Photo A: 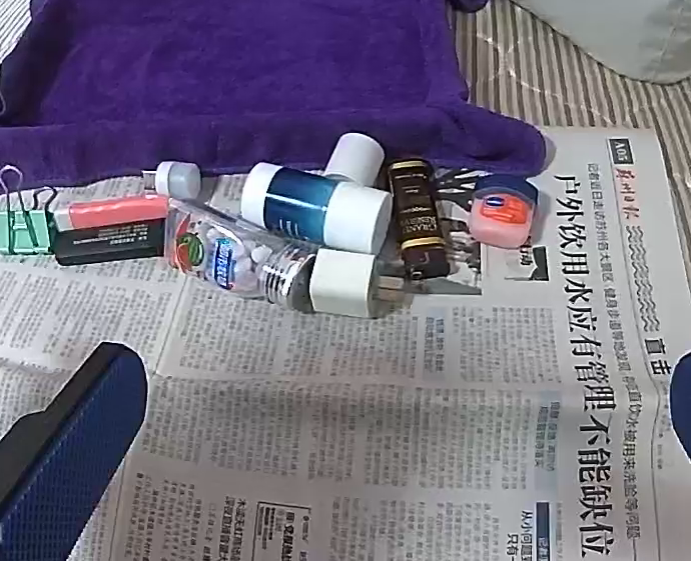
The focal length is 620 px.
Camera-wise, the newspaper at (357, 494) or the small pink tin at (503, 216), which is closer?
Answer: the newspaper
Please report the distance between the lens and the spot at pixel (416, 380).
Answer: 282 millimetres
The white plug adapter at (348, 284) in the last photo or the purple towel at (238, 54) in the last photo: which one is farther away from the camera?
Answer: the purple towel
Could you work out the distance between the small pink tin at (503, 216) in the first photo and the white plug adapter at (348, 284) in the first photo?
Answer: 91 millimetres
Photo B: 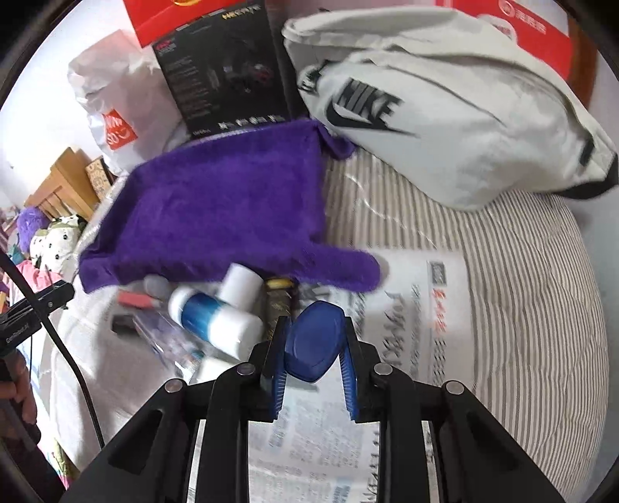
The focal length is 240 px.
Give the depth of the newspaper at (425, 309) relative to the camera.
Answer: 166 millimetres
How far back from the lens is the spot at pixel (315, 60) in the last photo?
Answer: 243 millimetres
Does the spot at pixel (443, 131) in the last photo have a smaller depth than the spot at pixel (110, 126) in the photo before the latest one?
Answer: yes
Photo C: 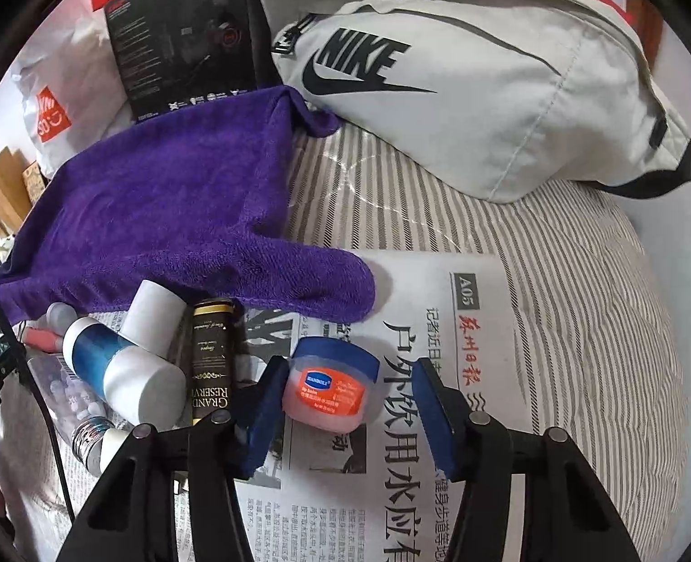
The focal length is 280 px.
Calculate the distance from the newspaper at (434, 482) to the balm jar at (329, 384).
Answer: 65 millimetres
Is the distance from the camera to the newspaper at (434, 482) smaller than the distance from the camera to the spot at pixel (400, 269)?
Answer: yes
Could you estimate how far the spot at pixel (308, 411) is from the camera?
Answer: 98 millimetres
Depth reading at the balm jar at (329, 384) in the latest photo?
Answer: 99 millimetres
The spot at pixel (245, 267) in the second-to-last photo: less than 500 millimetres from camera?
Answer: yes
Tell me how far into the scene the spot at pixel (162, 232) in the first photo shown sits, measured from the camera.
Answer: 340 millimetres
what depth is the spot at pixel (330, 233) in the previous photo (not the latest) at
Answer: 225 millimetres
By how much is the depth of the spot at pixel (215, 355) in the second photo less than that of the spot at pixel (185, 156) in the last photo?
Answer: 37 millimetres
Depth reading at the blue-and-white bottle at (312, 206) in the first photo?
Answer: 314 millimetres
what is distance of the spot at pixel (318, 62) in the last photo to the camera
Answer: 196 millimetres
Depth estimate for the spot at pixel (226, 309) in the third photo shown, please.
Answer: 128 millimetres
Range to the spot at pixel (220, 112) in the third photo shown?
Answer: 219 millimetres
